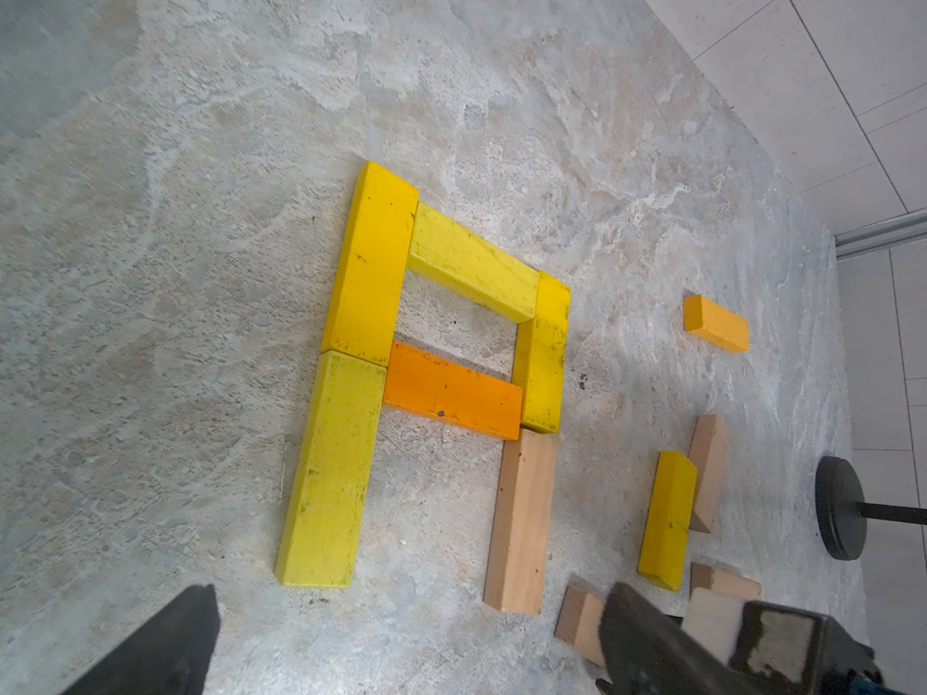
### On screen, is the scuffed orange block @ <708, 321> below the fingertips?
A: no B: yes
A: no

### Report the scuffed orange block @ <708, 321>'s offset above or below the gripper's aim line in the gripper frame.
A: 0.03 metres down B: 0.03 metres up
A: 0.03 metres down

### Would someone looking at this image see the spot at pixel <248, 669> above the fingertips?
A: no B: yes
A: no

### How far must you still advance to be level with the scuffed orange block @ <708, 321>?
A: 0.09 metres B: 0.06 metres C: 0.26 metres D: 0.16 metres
C: 0.26 metres

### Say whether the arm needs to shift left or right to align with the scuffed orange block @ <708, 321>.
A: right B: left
A: right

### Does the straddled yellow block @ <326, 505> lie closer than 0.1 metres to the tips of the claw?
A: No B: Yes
B: Yes

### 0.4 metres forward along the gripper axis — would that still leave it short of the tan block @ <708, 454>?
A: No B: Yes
A: No

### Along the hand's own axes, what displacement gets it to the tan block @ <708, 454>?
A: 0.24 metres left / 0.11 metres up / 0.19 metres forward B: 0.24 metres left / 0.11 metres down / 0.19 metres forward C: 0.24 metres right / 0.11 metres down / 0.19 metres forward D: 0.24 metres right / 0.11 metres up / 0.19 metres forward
C: 0.24 metres right / 0.11 metres down / 0.19 metres forward

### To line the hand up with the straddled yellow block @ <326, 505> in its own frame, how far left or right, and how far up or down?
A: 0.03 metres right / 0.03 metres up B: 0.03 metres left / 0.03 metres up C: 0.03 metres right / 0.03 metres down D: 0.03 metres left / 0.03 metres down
D: 0.03 metres left / 0.03 metres down

